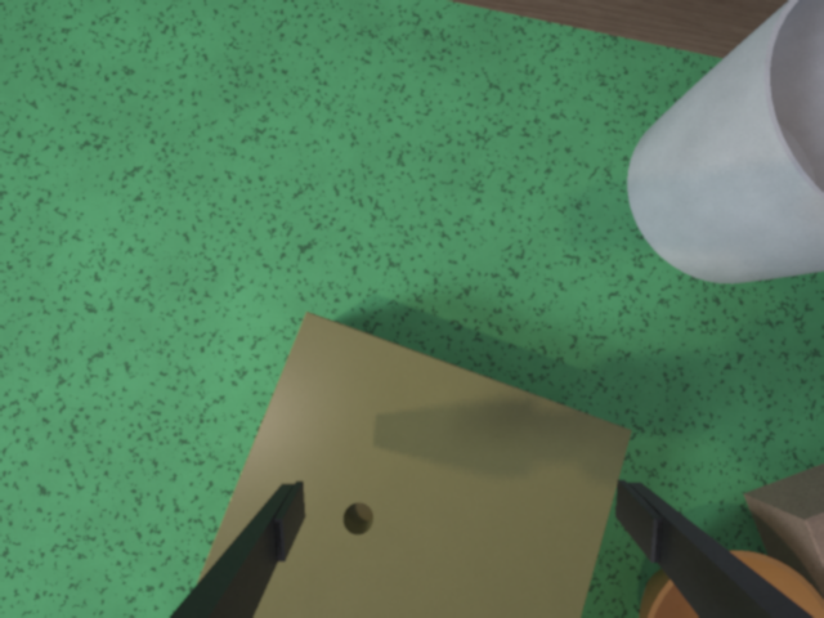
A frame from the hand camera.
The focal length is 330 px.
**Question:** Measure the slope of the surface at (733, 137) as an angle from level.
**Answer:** Approximately 90°

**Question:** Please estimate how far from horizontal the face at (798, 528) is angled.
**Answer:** Approximately 90°

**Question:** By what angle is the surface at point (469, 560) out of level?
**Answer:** Approximately 0°

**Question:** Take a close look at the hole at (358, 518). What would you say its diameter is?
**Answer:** Approximately 0.012 meters

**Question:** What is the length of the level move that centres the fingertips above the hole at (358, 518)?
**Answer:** Approximately 0.043 meters

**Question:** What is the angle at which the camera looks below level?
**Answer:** Approximately 84°

